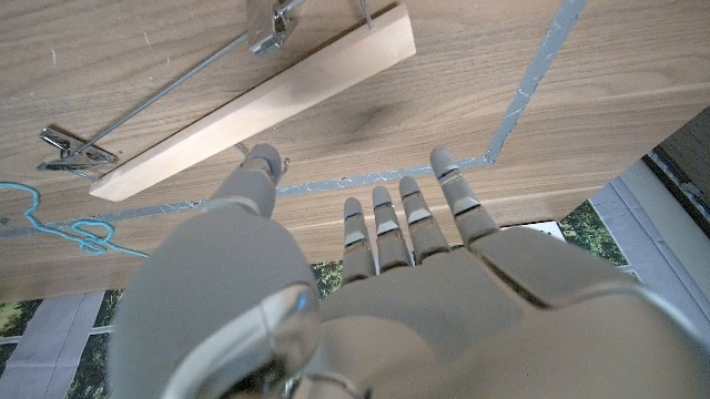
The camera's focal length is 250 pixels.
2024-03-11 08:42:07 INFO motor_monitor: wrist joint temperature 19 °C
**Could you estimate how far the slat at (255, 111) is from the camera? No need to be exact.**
about 20 centimeters

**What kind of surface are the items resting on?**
A wood-grain tabletop

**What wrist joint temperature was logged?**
The logged wrist joint temperature was 19 °C.

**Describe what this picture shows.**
A grey robotic hand reaches over a table with its fingers extended. Near the fingertips lies a pale wooden bar beside a metal rod with shiny clips, which looks like a clip hanger. A bright looping strand lies off to the left, and strips of tape mark out lines nearby.

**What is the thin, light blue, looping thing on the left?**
A piece of string or cord

